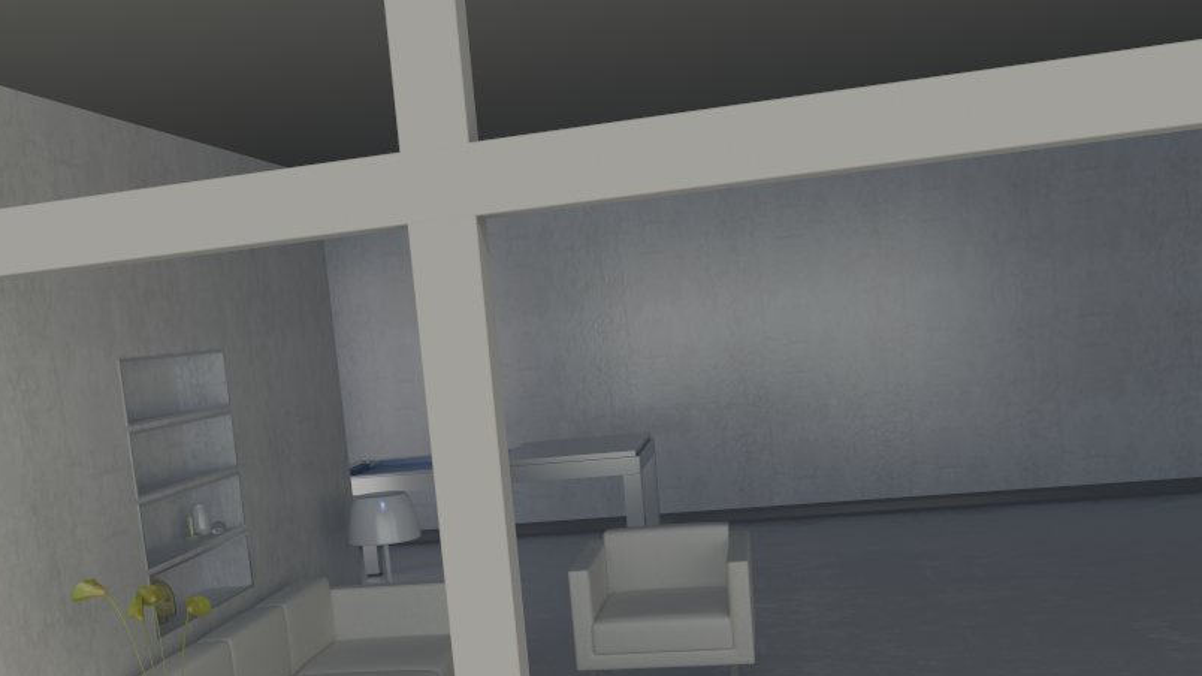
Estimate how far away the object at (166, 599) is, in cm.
494.4
